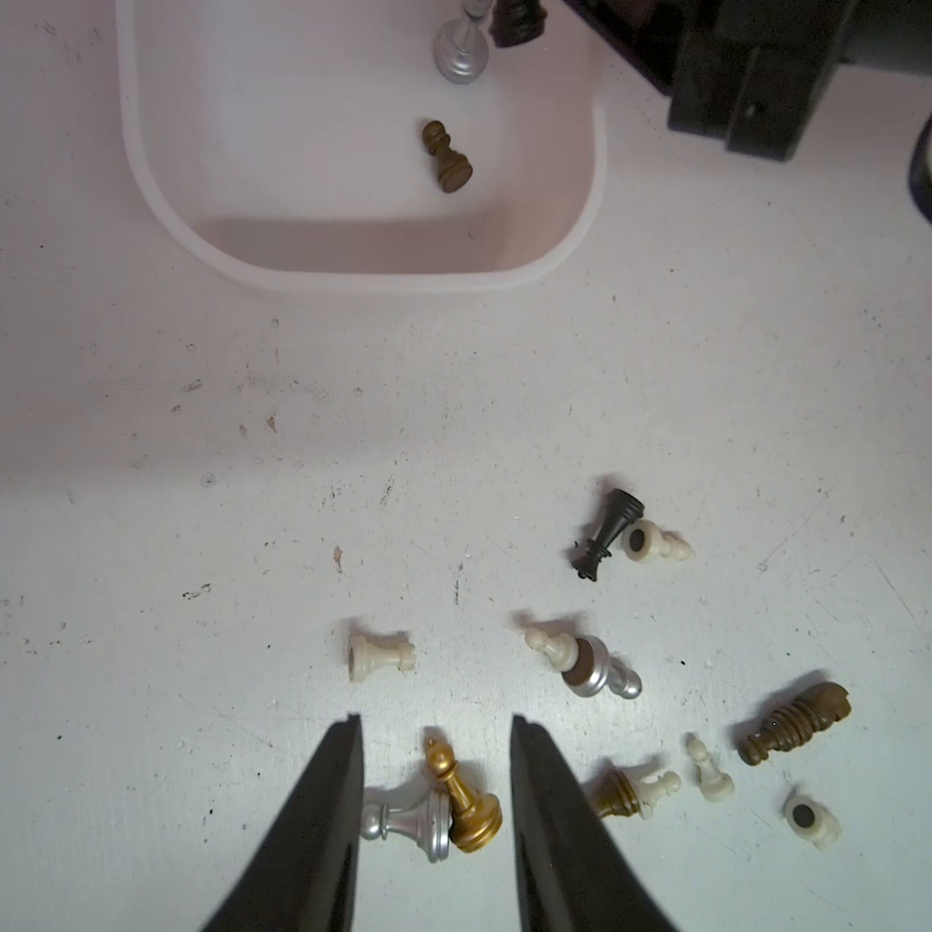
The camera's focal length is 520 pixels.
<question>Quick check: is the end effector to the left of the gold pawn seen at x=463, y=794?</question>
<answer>Yes</answer>
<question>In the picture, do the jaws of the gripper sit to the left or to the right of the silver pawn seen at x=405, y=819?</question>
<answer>Right</answer>
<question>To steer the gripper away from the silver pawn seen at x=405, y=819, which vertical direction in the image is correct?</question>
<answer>Up</answer>
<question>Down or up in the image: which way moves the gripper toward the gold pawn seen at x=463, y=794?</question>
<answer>Down</answer>
